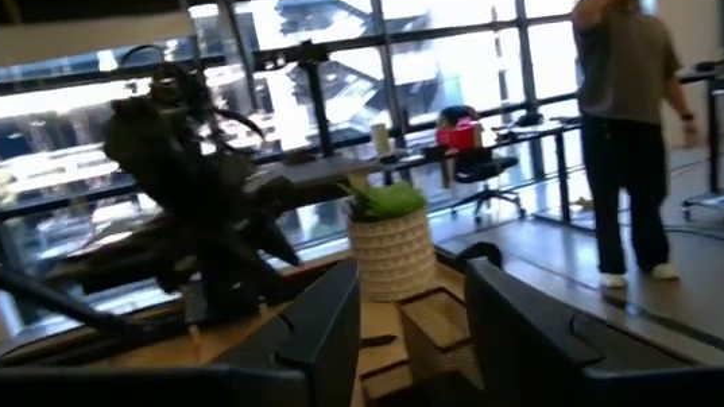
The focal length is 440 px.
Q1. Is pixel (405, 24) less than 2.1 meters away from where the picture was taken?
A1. no

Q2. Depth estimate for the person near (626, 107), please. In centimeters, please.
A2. about 198.7 centimeters

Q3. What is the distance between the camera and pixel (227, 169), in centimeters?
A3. about 49.1 centimeters

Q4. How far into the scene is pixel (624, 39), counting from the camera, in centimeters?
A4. about 190.7 centimeters

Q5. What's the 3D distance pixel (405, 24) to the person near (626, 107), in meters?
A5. about 2.240 meters

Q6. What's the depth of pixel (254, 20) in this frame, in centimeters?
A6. about 346.8 centimeters

